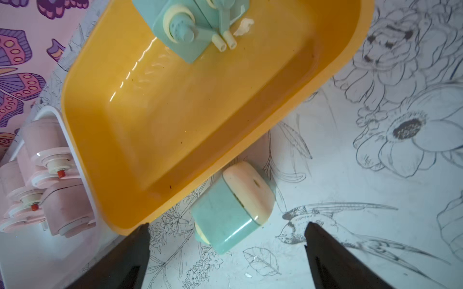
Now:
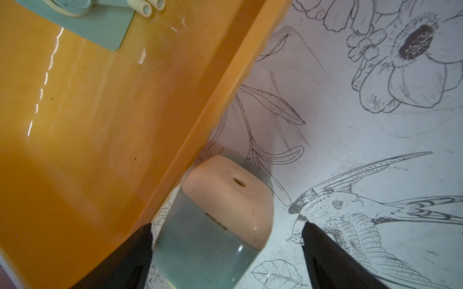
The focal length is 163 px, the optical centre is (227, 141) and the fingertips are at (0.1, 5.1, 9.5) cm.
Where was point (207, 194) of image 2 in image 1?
[237, 183]
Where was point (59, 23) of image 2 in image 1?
[163, 42]
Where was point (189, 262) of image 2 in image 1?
[215, 218]
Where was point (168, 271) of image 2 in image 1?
[201, 220]
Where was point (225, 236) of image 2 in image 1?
[241, 210]
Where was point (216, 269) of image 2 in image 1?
[231, 227]
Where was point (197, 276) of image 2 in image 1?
[217, 228]
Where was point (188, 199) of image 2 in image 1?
[225, 182]
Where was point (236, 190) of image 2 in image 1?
[254, 187]
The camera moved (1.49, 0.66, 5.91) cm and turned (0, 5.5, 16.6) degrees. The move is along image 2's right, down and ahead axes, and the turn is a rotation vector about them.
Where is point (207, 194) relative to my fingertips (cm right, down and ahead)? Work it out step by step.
Same point in image 1: (237, 183)
Lens distortion: small
With the camera's turn undone = (237, 183) rotated by (0, -5.5, -16.6) degrees = (233, 180)
Disparity in x = 233 − 207 = 26 px
Pixels from centre = 233 − 227 = 6 px
Depth = (focal length × move right − pixels from centre × move ahead) / disparity = (163 × 1.49 − 6 × 5.91) / 26 = (242.87 − 35.46) / 26 = 207.41 / 26 = 8.0 cm
Right of the camera ≈ -1.0 cm
Down from the camera ≈ 2.4 cm
Offset = (right, down, depth) − fingertips = (-1.0, 2.4, 8.0) − (0.1, 5.1, 9.5) = (-1.1, -2.7, -1.5) cm
Between the fingers? no
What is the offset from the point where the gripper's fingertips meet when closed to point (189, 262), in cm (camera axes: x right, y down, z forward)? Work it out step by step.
Same point in image 1: (215, 218)
Lens distortion: small
With the camera's turn undone = (215, 218) rotated by (0, -5.5, -16.6) degrees = (222, 221)
Disparity in y = 221 − 262 = -41 px
Pixels from centre = 221 − 141 = 80 px
Depth = (focal length × move down − pixels from centre × move ahead) / disparity = (163 × 0.66 − 80 × 5.91) / (-41) = (107.58 − 472.8) / (-41) = -365.22 / (-41) = 8.9 cm
Right of the camera ≈ -2.1 cm
Down from the camera ≈ 6.1 cm
Offset = (right, down, depth) − fingertips = (-2.1, 6.1, 8.9) − (0.1, 5.1, 9.5) = (-2.2, 1.0, -0.6) cm
Between the fingers? maybe
